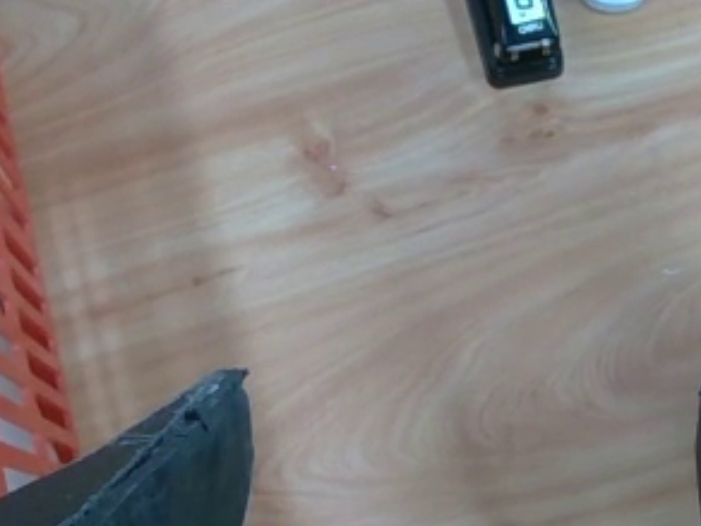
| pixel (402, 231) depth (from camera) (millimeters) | 413 |
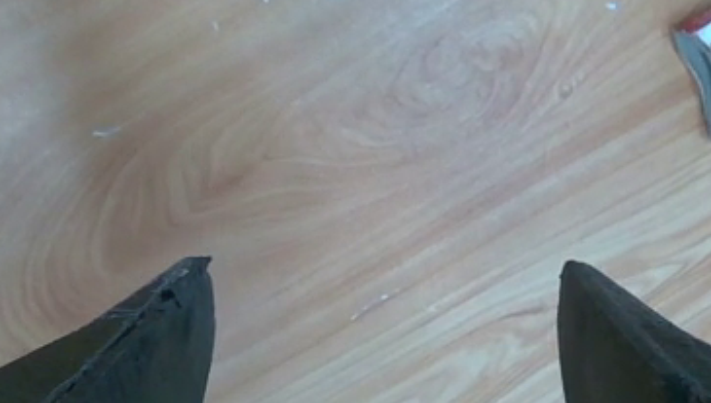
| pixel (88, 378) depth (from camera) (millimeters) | 92 |
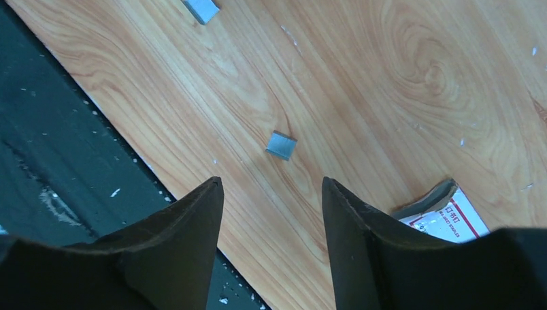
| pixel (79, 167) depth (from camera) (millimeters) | 189 |
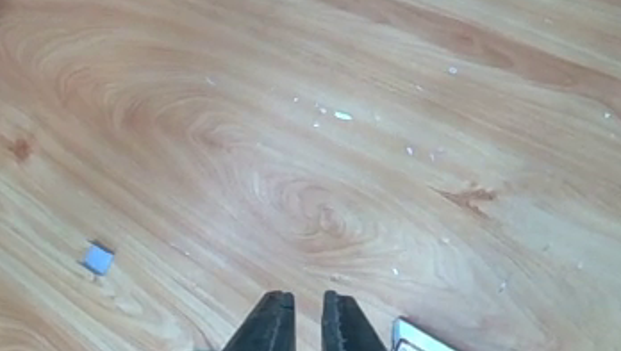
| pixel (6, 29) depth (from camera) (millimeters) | 474 |
